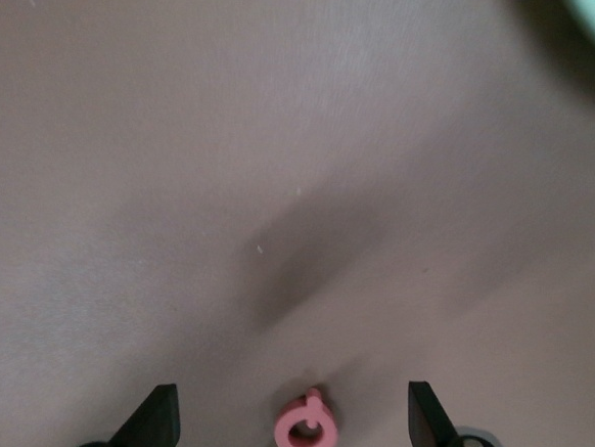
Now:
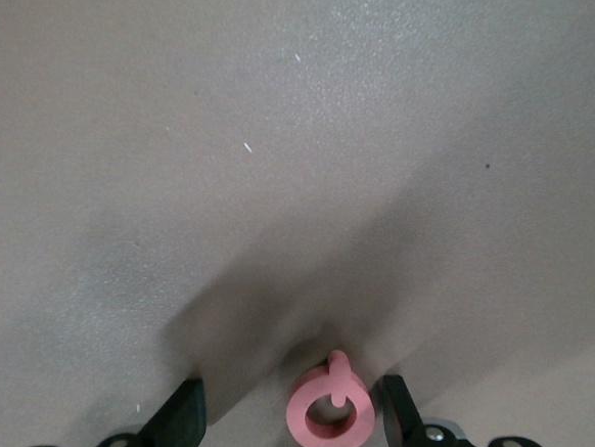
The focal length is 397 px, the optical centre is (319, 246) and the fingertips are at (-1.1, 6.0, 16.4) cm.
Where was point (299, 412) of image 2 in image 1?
[283, 430]
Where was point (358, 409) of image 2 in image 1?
[325, 430]
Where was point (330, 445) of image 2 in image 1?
out of view
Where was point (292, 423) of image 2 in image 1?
[278, 437]
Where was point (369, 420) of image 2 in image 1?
[333, 438]
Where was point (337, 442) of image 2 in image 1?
out of view
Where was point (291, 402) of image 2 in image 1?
[279, 423]
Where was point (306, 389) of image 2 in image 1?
[289, 415]
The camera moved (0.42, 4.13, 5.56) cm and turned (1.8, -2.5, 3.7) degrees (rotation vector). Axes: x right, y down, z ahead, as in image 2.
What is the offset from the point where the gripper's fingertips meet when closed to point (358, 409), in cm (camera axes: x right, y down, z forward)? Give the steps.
In image 1: (325, 430)
Lens distortion: small
With the camera's turn undone = (325, 430) rotated by (-1.8, 2.5, -3.7) degrees = (355, 444)
Disparity in y = 444 - 409 = 35 px
Pixels from centre = 444 - 246 = 198 px
Depth = (focal length × move down - pixels from centre × move ahead) / disparity = (397 × 4.13 - 198 × 5.56) / 35 = (1639.61 - 1100.88) / 35 = 538.73 / 35 = 15.4 cm
Right of the camera = (x - centre x) × depth / focal length = (358 - 319) × 15.4 / 397 = 1.5 cm
Down from the camera = (y - centre y) × depth / focal length = (409 - 246) × 15.4 / 397 = 6.3 cm
Offset = (right, down, depth) - fingertips = (1.5, 6.3, 15.4) - (-1.1, 6.0, 16.4) = (2.6, 0.3, -1.0) cm
Would the fingertips close on that exact spot? maybe
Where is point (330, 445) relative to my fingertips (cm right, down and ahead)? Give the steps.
In image 1: out of view, so can't triangulate
Depth by eye ≈ 14.7 cm
Right of the camera = (x - centre x) × depth / focal length = (330 - 319) × 14.7 / 397 = 0.4 cm
Down from the camera = (y - centre y) × depth / focal length = (445 - 246) × 14.7 / 397 = 7.4 cm
Offset = (right, down, depth) - fingertips = (0.4, 7.4, 14.7) - (-1.1, 6.0, 16.4) = (1.5, 1.4, -1.7) cm
Would the fingertips close on that exact spot? maybe
